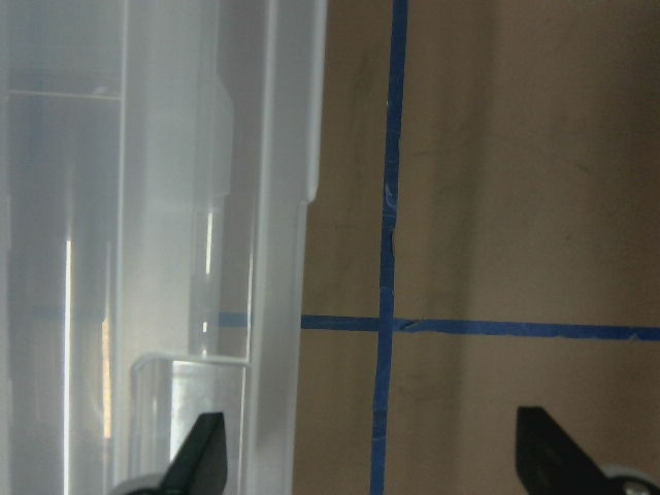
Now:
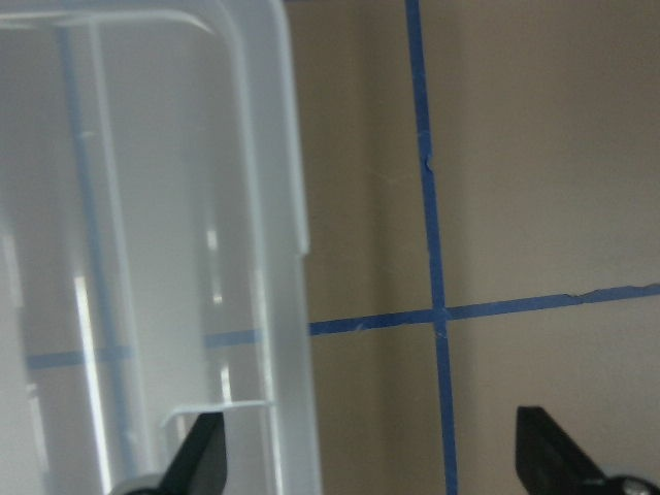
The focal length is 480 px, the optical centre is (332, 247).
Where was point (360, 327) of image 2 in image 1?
[634, 337]
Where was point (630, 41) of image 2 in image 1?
out of view
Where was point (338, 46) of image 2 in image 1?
out of view
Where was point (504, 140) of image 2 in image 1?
out of view
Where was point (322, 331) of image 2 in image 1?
[593, 335]
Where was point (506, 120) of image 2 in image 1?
out of view
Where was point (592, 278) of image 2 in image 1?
out of view
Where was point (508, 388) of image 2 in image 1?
out of view
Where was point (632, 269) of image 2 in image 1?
out of view
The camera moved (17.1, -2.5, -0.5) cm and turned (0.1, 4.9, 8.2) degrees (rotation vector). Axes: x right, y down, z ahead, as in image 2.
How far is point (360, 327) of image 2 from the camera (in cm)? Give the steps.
In image 1: (634, 337)
Lens distortion: small
Corrected for the turn = (634, 337) rotated by (-0.1, -4.9, -8.2) degrees = (589, 294)
Parallax in x = 589 - 360 = 229 px
Pixels from centre = 589 - 332 = 257 px
Depth = (focal length · move right - pixels from centre · move ahead) / parallax = (480 · 17.1 - 257 · (-0.5)) / 229 = (8208 - (-128.5)) / 229 = 8336.5 / 229 = 36.4 cm
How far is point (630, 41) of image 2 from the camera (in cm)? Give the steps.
In image 1: out of view, so can't triangulate
Depth ≈ 35.8 cm
